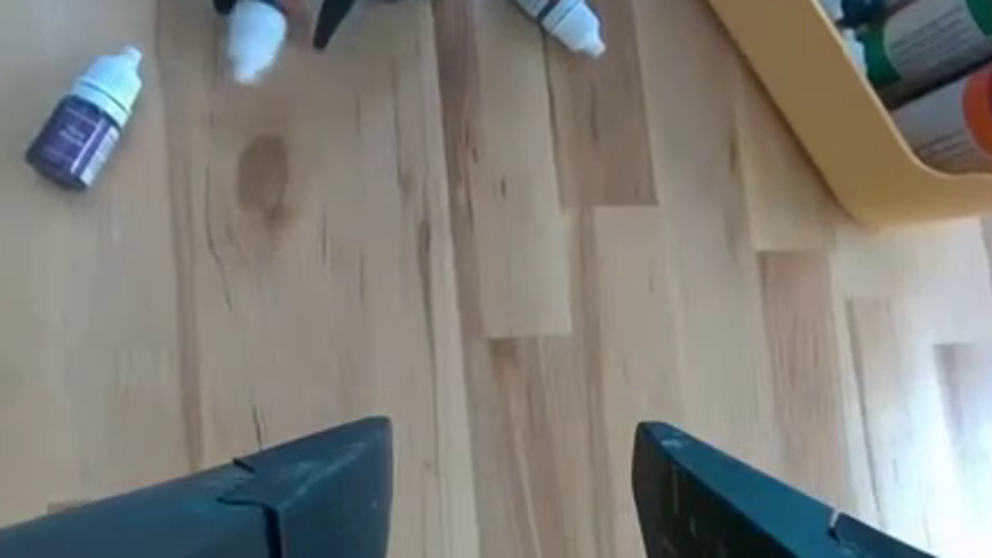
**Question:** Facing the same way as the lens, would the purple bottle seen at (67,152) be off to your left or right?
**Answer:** left

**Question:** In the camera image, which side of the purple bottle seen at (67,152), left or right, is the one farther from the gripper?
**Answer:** left

